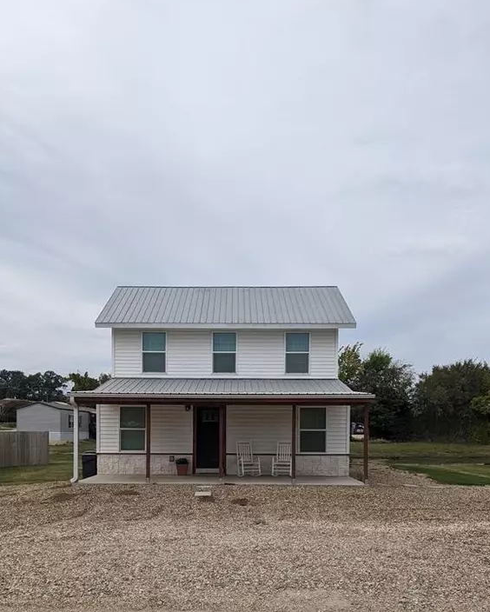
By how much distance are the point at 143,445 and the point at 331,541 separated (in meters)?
10.1

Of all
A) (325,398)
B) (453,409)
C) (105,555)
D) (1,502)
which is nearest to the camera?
(105,555)

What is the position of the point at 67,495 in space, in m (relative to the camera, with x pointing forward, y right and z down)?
(14.11, -4.26, 4.53)

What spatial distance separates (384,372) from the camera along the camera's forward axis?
4496 cm

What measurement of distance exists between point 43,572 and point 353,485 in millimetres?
10510

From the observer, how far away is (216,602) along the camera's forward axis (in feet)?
20.0

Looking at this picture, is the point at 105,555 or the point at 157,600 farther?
the point at 105,555

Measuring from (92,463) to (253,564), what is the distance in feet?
37.7

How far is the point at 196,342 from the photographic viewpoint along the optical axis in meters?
18.9

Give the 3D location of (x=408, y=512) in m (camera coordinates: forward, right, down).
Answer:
(11.94, 3.32, 4.19)

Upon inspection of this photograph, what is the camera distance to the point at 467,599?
6.34m

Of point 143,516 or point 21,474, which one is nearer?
point 143,516

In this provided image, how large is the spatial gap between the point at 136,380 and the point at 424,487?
9.06m

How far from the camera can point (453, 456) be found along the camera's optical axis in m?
29.0

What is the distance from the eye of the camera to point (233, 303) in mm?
20298

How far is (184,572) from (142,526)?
3.37m

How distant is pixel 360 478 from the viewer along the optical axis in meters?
18.0

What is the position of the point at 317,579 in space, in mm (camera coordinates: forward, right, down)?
(6943, 856, 3227)

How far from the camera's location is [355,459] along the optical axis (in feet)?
85.7

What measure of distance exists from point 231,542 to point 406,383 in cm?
3685

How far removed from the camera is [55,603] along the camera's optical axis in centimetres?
608

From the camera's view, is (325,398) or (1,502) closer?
(1,502)

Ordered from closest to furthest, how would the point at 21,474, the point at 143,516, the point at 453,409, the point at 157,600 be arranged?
1. the point at 157,600
2. the point at 143,516
3. the point at 21,474
4. the point at 453,409
